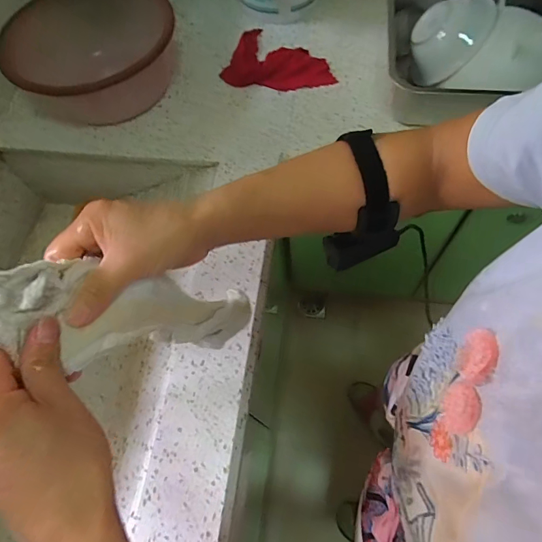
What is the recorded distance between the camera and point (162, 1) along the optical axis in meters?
0.694

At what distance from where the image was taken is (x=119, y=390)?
0.620 metres

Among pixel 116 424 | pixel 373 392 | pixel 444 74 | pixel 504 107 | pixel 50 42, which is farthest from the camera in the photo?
pixel 373 392

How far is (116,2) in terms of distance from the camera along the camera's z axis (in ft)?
2.269

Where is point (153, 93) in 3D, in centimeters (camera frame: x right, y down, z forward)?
(-22.6, -34.4, 75.6)

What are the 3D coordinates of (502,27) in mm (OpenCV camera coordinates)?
(378, -398, 607)

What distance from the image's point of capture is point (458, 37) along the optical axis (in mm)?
632

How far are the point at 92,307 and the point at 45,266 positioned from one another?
0.126 ft

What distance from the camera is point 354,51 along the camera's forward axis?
0.794m

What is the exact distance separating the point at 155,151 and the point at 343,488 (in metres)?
0.947

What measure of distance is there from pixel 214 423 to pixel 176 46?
72.5 centimetres

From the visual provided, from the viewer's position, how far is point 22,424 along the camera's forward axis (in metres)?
0.213

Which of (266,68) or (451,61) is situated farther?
(266,68)

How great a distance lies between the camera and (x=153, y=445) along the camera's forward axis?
0.522 metres

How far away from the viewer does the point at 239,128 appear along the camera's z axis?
71.9 centimetres

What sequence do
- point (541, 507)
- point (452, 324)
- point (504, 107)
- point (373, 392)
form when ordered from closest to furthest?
point (541, 507) → point (504, 107) → point (452, 324) → point (373, 392)

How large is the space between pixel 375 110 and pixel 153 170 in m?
0.431

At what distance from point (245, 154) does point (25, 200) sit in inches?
19.94

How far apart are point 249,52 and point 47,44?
37.4 cm

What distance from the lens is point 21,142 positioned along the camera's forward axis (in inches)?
29.21

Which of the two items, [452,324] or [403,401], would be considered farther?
[403,401]

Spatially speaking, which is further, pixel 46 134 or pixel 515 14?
pixel 46 134

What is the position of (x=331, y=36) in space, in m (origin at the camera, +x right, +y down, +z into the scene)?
(0.127, -0.493, 0.796)
